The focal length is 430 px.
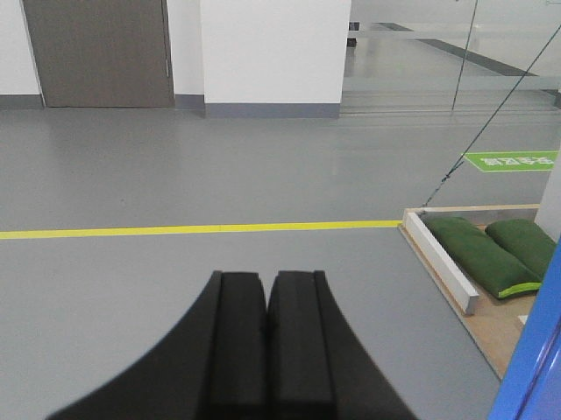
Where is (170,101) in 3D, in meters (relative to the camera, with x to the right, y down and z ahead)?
(-0.722, -0.658, 3.162)

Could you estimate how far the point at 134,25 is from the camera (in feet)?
9.544

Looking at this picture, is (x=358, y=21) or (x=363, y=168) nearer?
(x=363, y=168)

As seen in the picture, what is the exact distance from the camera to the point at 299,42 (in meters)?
2.813

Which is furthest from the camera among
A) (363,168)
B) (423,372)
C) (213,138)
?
(213,138)

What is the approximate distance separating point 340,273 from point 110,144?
165.1cm

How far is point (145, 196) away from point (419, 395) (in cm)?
138.8

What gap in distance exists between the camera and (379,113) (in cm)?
313.9

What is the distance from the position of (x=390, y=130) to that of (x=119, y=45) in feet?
6.242

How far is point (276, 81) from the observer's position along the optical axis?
291.8 cm

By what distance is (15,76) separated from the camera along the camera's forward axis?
9.758ft

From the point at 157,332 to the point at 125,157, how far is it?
1362 millimetres

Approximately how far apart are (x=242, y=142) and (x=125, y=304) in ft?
4.700

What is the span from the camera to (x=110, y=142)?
2575 millimetres

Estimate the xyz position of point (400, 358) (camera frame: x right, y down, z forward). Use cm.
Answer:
(35.8, 45.7, 119.8)

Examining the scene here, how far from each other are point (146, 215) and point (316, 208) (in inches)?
28.89

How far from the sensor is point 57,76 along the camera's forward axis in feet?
9.889

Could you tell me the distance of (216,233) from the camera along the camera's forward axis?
1735 millimetres

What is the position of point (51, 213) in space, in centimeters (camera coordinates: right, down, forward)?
(-92.4, 9.2, 184.9)

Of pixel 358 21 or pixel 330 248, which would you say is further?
pixel 358 21

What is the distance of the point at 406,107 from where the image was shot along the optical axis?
3.227m

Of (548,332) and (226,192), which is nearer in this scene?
(548,332)

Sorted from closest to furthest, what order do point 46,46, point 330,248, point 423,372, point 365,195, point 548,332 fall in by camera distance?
point 548,332, point 423,372, point 330,248, point 365,195, point 46,46
